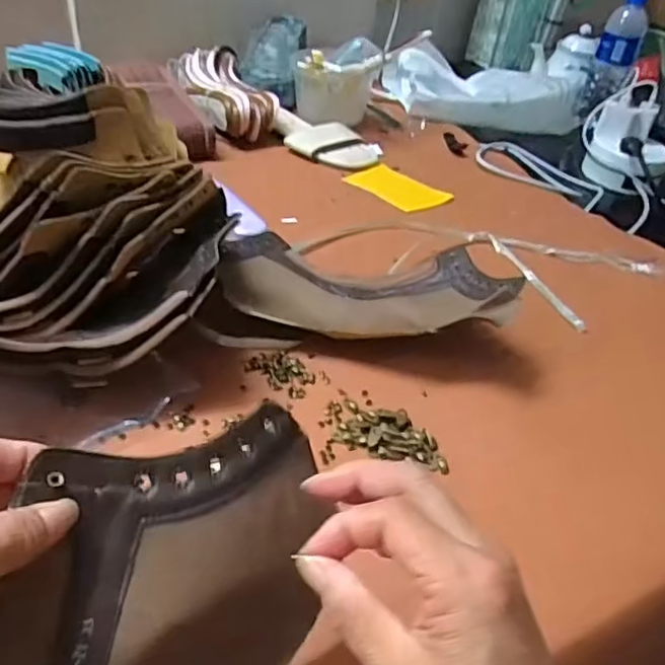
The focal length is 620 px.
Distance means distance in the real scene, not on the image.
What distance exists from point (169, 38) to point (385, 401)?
88.2 centimetres

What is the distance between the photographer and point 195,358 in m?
0.513

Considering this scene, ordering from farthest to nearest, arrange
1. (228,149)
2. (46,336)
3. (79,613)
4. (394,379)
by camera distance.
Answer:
(228,149)
(394,379)
(46,336)
(79,613)

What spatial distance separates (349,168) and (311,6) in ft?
1.729

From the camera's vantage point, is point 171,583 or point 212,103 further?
point 212,103

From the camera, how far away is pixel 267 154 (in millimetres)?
851

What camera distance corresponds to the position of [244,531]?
0.917ft

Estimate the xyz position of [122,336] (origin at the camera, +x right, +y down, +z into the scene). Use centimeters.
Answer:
(-14.8, 0.2, 43.5)

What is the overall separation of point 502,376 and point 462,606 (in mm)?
347

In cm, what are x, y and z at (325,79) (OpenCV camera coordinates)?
(-1.0, -37.1, 90.8)

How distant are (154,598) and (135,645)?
0.060ft

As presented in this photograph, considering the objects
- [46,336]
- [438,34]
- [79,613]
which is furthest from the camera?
[438,34]

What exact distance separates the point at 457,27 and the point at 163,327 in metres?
1.133

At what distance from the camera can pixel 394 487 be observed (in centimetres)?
25.3

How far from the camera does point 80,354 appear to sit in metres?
0.425

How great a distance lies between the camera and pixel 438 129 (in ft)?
3.075

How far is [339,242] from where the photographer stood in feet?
2.230

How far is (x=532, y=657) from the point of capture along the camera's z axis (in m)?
0.212

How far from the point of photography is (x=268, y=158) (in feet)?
2.769

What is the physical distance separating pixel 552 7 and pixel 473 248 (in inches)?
30.40

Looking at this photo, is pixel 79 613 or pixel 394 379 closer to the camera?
pixel 79 613

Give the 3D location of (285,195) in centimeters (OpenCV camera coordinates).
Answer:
(-5.8, -17.0, 76.6)

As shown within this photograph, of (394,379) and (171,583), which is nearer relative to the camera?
(171,583)
